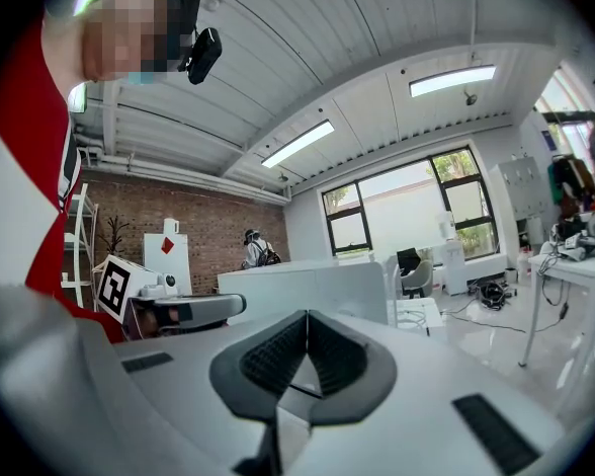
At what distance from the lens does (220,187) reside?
257.3 cm

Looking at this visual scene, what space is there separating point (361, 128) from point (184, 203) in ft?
10.315

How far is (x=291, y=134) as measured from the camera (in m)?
2.070

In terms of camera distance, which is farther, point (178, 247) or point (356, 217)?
point (356, 217)

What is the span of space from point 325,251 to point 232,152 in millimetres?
2696

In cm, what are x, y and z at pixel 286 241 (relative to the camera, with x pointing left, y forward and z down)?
(28.1, 401.4, 9.3)

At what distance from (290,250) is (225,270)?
179.8 centimetres

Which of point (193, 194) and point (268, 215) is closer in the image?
point (193, 194)

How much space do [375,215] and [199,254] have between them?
340.3cm

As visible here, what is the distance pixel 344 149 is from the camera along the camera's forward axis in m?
2.544

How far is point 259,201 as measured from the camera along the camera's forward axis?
3542 millimetres

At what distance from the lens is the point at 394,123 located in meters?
1.838

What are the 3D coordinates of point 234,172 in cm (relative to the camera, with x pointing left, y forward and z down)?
(128.8, 284.3, -130.7)

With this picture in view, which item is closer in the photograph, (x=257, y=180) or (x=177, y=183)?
(x=177, y=183)

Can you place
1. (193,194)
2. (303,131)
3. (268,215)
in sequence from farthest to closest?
(268,215) → (193,194) → (303,131)

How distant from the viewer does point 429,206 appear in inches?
90.42

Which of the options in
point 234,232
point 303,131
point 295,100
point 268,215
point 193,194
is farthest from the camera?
point 268,215

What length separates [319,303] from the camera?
0.682ft

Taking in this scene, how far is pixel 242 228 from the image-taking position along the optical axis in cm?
304.4

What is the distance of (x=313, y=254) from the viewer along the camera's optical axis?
3.589 meters

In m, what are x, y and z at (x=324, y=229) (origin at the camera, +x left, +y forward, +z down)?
(-0.610, 3.430, -0.196)

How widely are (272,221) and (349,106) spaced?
9.367 feet

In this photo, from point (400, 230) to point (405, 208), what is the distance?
462mm
